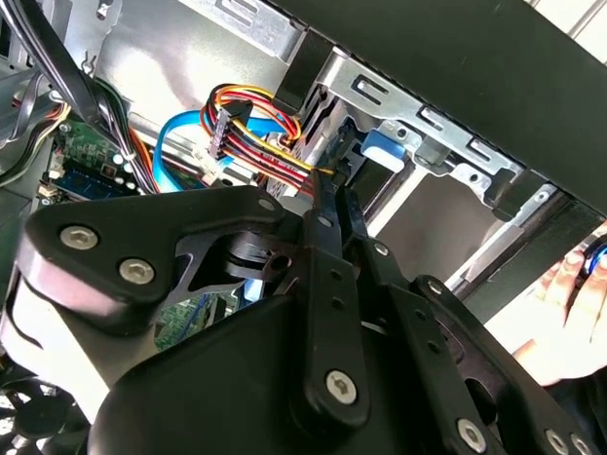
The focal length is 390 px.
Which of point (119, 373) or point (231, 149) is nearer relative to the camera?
point (119, 373)

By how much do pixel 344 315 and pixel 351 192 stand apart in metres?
0.08

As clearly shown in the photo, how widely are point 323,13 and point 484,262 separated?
0.12m

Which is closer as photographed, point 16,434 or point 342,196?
point 342,196

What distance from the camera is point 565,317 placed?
360 mm

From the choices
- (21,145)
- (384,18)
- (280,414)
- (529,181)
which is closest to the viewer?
(280,414)

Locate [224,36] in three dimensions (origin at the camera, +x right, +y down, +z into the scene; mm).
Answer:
(-55, -133, 266)

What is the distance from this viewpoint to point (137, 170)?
0.797ft

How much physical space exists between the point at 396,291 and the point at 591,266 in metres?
0.33

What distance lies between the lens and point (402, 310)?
0.312ft

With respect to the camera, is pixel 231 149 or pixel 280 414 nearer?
pixel 280 414

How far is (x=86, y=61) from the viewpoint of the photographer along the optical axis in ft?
0.71

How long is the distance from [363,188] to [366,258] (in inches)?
1.88

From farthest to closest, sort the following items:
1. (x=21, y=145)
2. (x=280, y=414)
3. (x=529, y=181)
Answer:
(x=21, y=145) → (x=529, y=181) → (x=280, y=414)

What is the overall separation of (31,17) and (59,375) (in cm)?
14.4

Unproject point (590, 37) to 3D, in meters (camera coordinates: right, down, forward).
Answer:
(0.201, -0.133, 0.268)

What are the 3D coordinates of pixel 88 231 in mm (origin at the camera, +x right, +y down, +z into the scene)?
(-43, 1, 75)

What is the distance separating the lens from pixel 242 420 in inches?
2.43

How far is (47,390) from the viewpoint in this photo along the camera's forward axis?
0.34 m

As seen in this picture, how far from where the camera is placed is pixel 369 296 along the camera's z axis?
0.11 metres

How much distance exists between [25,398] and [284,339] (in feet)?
1.21

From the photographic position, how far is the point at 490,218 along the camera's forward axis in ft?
0.60

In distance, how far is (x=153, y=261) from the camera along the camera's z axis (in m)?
0.08
